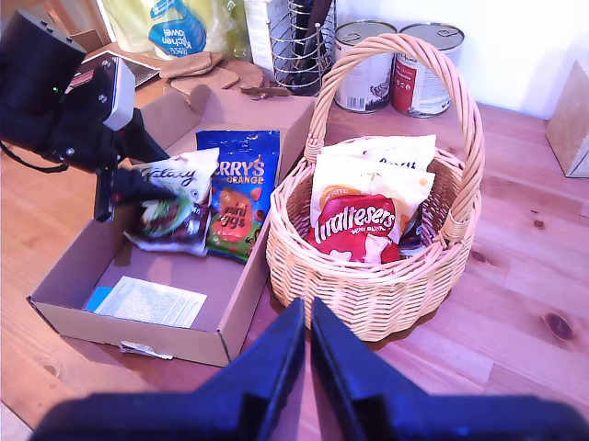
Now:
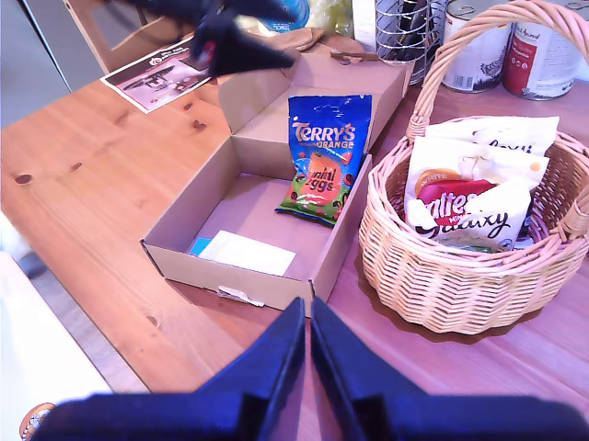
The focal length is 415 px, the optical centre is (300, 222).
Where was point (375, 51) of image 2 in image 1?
[273, 76]
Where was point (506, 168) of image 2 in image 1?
[398, 184]
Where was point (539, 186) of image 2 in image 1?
[428, 198]
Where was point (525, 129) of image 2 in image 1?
[407, 147]
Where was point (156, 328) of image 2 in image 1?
[56, 378]
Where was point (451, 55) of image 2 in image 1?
[335, 82]
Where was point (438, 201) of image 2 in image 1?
[341, 214]
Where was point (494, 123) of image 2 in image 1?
[381, 143]
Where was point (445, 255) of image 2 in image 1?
[343, 269]
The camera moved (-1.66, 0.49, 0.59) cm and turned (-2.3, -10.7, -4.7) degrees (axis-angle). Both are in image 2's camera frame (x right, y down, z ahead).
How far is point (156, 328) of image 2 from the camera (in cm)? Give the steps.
Match in image 1: (56, 378)
Lens distortion: small
With the camera's turn undone = (56, 378) rotated by (2.3, 10.7, 4.7) degrees = (143, 331)
Parallax in x = 143 − 156 = -13 px
Pixels from centre = 143 − 300 = -157 px
Depth = (focal length × move right − pixels from centre × move ahead) / parallax = (415 × (-1.66) − (-157) × 0.59) / (-13) = (-688.9 − (-92.63)) / (-13) = -596.27 / (-13) = 45.9 cm
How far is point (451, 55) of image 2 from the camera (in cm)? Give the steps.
Match in image 1: (335, 82)
Lens distortion: small
With the camera's turn undone = (335, 82) rotated by (2.3, 10.7, 4.7) degrees = (429, 64)
Parallax in x = 429 − 451 = -22 px
Pixels from centre = 429 − 300 = 129 px
Depth = (focal length × move right − pixels from centre × move ahead) / parallax = (415 × (-1.66) − 129 × 0.59) / (-22) = (-688.9 − 76.11) / (-22) = -765.01 / (-22) = 34.8 cm
